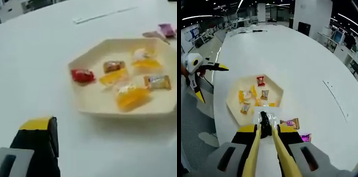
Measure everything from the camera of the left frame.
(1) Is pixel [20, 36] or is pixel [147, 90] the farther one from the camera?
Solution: pixel [20, 36]
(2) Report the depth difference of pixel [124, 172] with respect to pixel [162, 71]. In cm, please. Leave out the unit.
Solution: -9.4
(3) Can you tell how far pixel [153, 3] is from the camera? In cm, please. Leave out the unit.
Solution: 63.1
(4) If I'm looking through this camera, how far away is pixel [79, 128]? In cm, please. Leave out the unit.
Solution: 22.4
